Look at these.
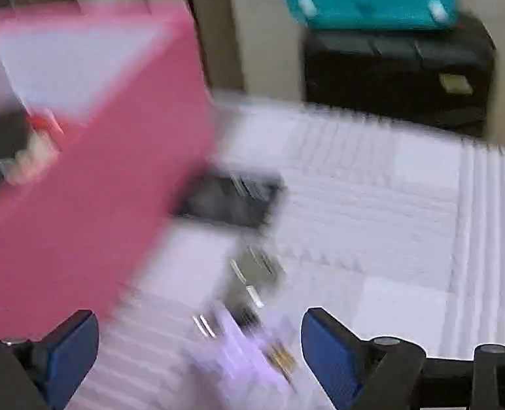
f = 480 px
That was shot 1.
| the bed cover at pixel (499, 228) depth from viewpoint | 290 mm |
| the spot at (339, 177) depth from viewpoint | 339 mm |
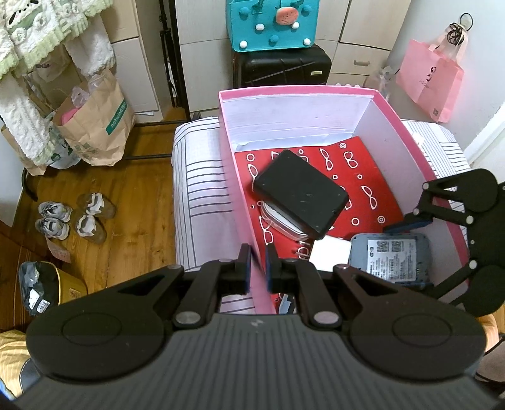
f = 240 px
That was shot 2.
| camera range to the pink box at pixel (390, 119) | 248 mm |
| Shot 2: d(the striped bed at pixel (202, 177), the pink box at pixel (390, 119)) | 249 mm |
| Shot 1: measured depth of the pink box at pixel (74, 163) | 210 mm |
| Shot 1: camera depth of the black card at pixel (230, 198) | 321 mm |
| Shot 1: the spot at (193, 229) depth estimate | 314 mm |
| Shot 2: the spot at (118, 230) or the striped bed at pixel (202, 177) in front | The striped bed at pixel (202, 177) |
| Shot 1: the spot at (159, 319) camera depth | 266 mm |
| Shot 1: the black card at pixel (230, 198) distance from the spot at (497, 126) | 933 mm |
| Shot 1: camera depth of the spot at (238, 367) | 241 mm |
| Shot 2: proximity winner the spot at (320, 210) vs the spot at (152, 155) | The spot at (320, 210) |
